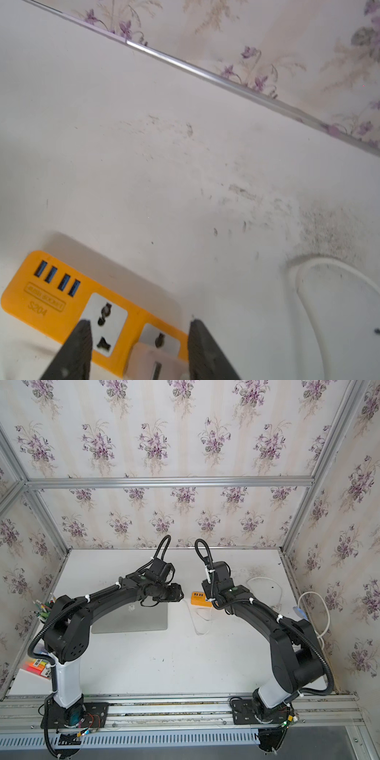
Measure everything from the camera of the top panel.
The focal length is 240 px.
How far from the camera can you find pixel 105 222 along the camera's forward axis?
0.245 meters

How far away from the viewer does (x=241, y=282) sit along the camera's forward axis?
28.6 cm

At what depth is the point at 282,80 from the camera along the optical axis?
43.7cm

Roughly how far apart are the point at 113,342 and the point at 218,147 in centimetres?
25.6

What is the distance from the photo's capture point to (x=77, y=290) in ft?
0.605

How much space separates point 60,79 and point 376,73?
1.438 feet

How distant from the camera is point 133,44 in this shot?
0.390m

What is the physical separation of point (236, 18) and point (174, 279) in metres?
0.337

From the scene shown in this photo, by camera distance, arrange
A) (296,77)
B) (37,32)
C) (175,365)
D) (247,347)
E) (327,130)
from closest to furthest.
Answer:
1. (175,365)
2. (247,347)
3. (37,32)
4. (296,77)
5. (327,130)

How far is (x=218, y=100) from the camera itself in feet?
1.263

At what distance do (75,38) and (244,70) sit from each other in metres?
0.268

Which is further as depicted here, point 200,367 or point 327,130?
point 327,130

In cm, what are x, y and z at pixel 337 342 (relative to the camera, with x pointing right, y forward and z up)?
(15.7, 30.8, -15.8)

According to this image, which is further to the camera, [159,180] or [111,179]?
[159,180]

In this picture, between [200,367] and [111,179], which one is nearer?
[200,367]

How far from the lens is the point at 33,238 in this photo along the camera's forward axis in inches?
8.18

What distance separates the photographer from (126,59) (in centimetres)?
34.9

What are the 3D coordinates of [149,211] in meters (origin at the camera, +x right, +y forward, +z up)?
(-0.047, 0.271, -0.023)

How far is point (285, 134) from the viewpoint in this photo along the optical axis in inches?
16.20

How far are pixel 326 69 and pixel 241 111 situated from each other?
134mm

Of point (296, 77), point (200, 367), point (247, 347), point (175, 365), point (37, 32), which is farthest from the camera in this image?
point (296, 77)

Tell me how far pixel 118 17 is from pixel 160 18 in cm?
6.6

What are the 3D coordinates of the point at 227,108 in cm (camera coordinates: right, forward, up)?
(5.2, 38.7, 11.2)
